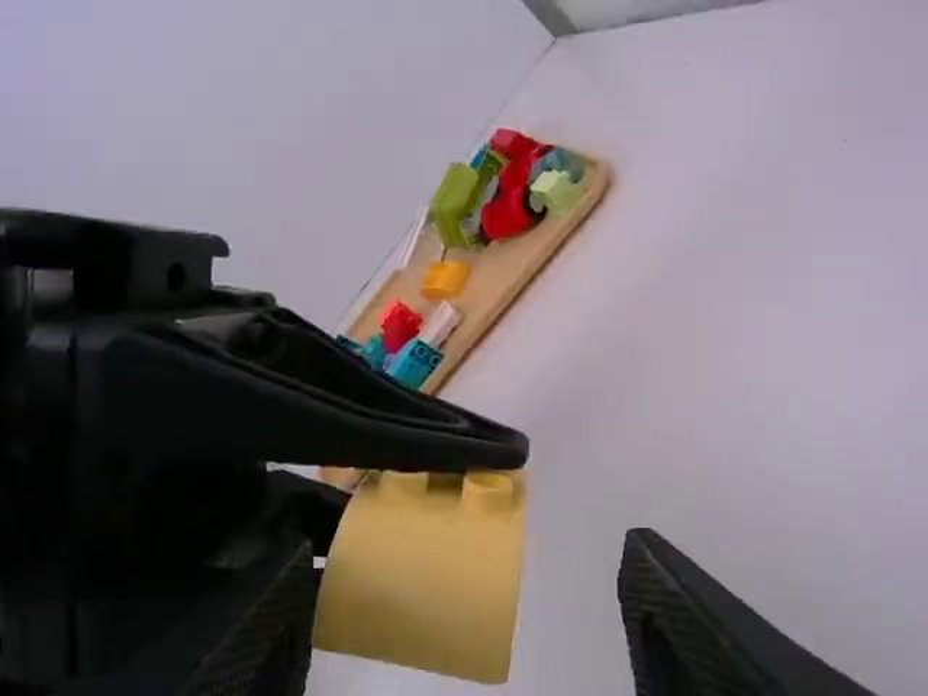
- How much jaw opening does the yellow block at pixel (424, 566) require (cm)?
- 3.3 centimeters
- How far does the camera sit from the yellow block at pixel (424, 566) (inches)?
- 3.8 inches
